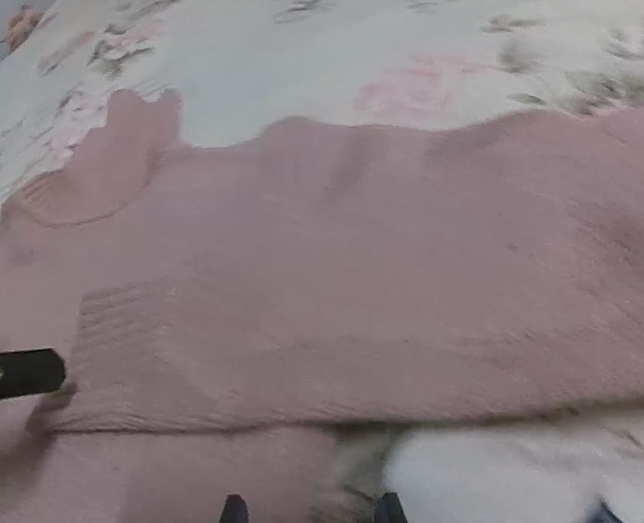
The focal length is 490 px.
Input: What is the distance between pixel (24, 17) and pixel (380, 377), measured point to point, in millimeters? Leave out the unit.
Output: 2159
Input: Could you check if pixel (345, 324) is closer to the camera than 400 millimeters?
Output: Yes.
Input: Which is closest to the camera between pixel (554, 385) and pixel (24, 17)?
Output: pixel (554, 385)
Input: I want to know how far pixel (290, 313) is from the camera. I need it in millimeters. Leave out the unit.
Output: 193
